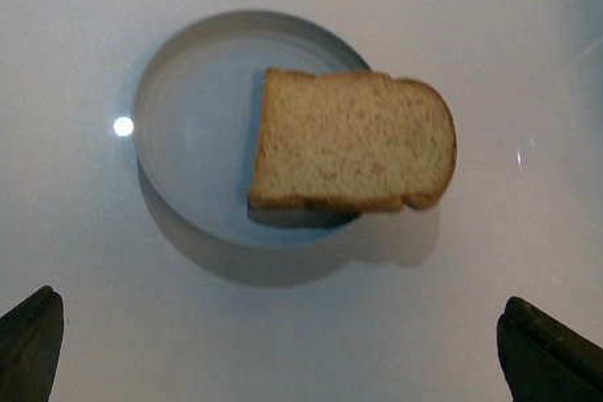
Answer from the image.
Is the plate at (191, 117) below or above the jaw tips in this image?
Above.

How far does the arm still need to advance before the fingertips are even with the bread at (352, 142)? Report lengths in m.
0.266

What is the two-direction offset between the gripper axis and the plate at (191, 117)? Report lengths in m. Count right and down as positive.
[-0.036, 0.078]

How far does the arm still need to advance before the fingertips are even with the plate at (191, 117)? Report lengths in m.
0.301

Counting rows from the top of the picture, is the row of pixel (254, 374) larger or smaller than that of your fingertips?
Larger.

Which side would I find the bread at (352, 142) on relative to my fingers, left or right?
right

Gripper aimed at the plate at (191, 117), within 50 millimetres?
Nope.

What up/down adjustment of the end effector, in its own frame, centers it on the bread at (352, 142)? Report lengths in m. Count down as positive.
0.083

